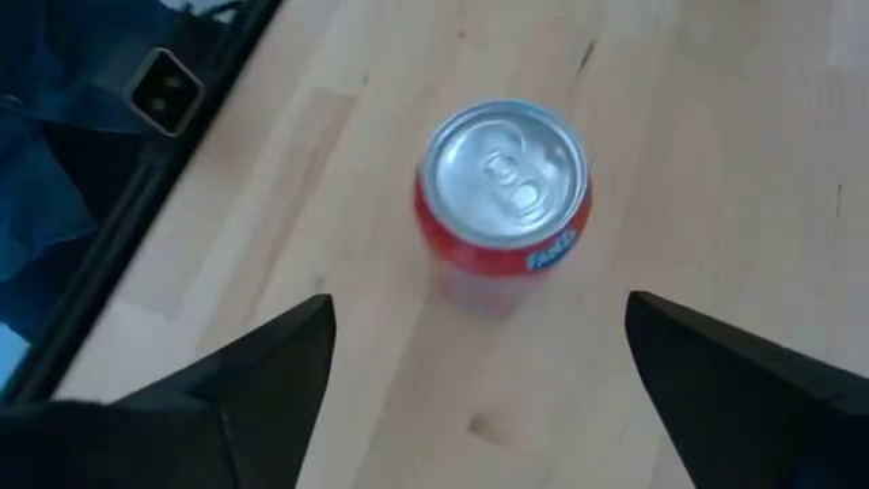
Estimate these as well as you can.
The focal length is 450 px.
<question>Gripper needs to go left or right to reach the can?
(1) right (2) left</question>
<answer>(1) right</answer>
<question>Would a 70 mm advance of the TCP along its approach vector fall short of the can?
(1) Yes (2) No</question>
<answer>(2) No</answer>
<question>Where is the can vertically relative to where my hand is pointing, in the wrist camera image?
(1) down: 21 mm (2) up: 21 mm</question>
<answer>(2) up: 21 mm</answer>
